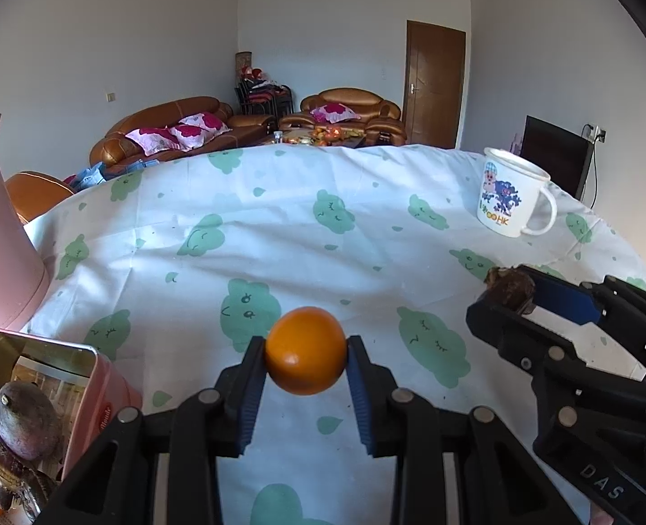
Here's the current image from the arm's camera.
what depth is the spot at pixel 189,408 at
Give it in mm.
It's 65 millimetres away.
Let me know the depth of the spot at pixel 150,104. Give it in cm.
It's 219.0 centimetres away.
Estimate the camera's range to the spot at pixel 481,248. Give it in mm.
Maybe 271 millimetres.
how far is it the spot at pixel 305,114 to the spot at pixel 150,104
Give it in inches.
Best guess: 73.1 inches.
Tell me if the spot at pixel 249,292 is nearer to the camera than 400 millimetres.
yes
